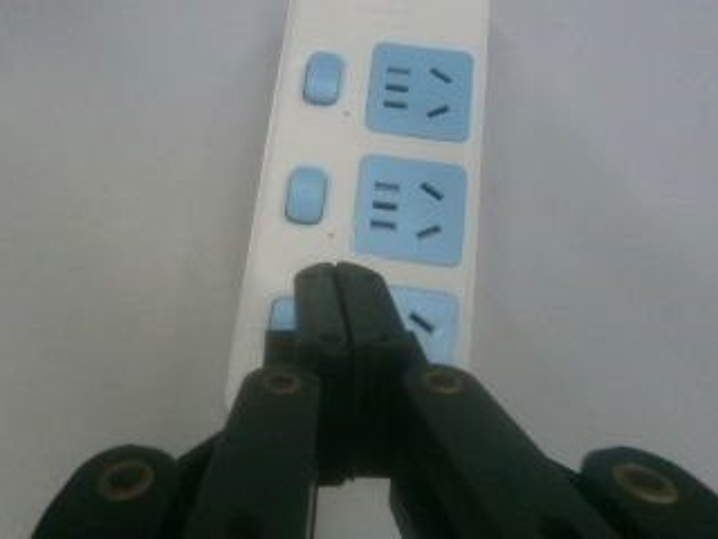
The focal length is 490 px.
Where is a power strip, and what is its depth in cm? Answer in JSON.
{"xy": [369, 187], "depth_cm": 15.6}
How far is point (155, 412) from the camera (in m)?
0.169
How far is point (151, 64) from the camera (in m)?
0.198
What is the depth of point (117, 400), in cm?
17.0
